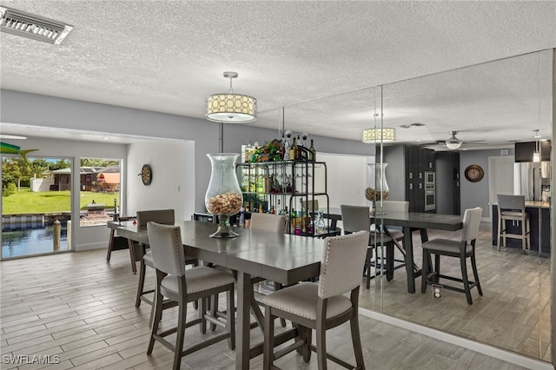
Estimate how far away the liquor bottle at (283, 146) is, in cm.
411.3
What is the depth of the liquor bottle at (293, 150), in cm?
390.2
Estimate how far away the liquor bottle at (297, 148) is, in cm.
389.8
